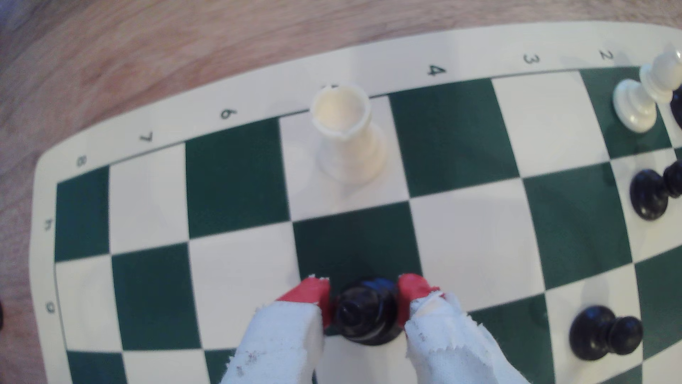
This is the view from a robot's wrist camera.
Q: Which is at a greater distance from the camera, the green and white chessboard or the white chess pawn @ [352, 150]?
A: The green and white chessboard.
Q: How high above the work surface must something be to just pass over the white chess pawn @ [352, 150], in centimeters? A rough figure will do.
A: 3 centimetres.
